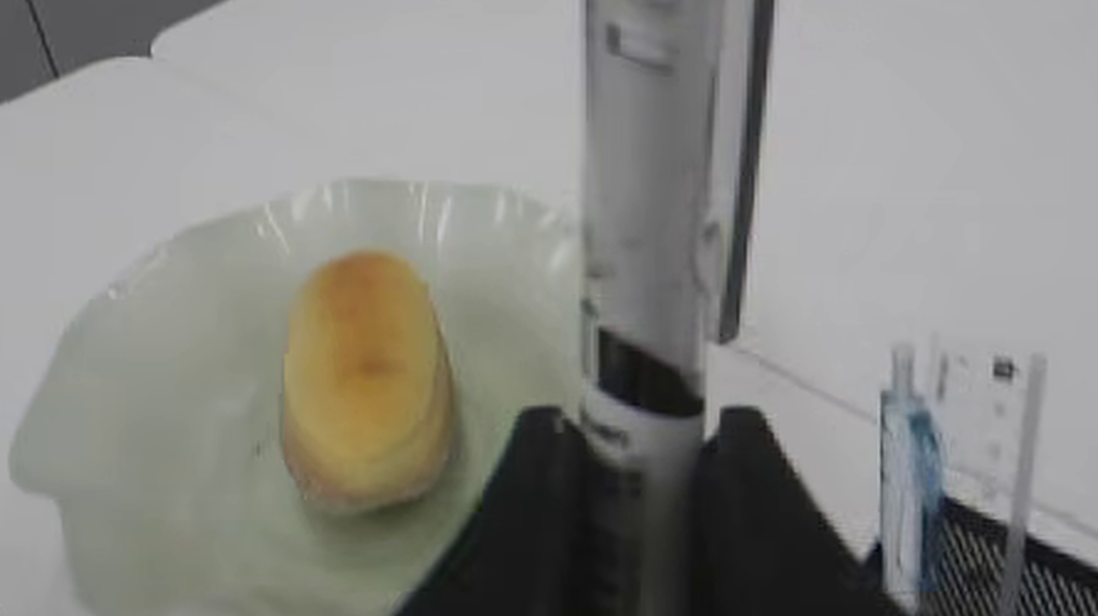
1. Judging by the image, how wide do you think the bread is in centimetres? Tell me briefly.
Side to side, the width of the bread is about 5.6 cm.
2. Along the viewing direction, how far away is the bread in centimetres? Tell me briefly.
In camera coordinates, the bread has a depth of 40.9 cm.
